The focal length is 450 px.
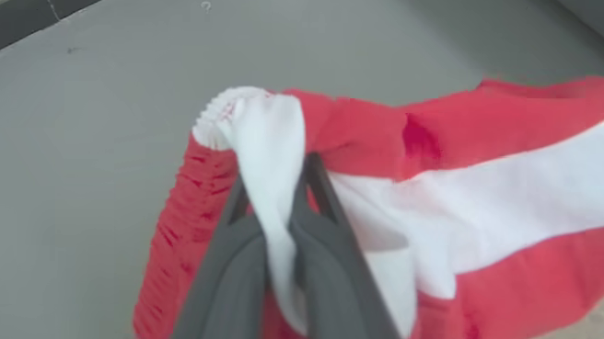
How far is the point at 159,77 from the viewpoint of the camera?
0.408 m

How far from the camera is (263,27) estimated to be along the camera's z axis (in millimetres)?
442

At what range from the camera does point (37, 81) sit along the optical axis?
392mm

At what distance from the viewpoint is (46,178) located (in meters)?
0.365

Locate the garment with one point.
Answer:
(485, 188)

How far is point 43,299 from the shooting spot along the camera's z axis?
1.100ft

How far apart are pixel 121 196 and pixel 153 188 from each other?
0.084 ft

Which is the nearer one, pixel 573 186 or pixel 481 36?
pixel 573 186

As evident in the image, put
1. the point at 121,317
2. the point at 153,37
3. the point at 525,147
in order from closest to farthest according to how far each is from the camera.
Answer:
the point at 525,147, the point at 121,317, the point at 153,37

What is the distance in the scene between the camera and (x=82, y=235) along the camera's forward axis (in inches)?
13.93

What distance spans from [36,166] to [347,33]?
0.312 metres

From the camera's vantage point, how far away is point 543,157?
4.83 inches

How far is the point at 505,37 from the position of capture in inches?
18.58

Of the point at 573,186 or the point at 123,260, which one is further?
the point at 123,260

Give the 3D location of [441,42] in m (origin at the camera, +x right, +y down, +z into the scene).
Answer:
(0.147, -0.132, 0.461)

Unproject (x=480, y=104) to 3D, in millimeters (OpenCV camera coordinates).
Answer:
(47, -17, 118)

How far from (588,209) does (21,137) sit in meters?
0.404

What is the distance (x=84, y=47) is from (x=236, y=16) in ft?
0.491
